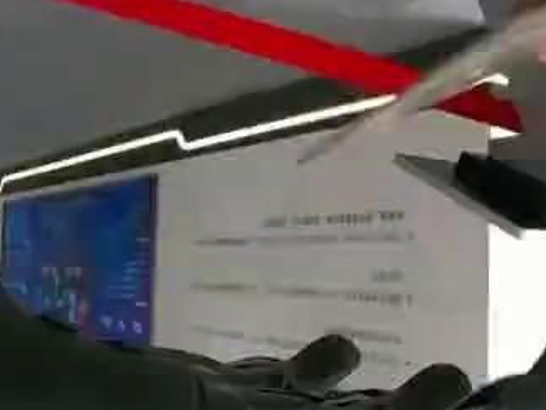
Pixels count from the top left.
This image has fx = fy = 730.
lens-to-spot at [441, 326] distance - 3.3 meters
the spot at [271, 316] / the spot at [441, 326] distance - 1.4 meters
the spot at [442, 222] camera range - 3.4 meters
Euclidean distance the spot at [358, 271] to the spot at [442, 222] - 0.7 meters
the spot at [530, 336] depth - 3.3 meters
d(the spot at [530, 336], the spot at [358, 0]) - 1.7 meters
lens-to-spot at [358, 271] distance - 3.9 meters
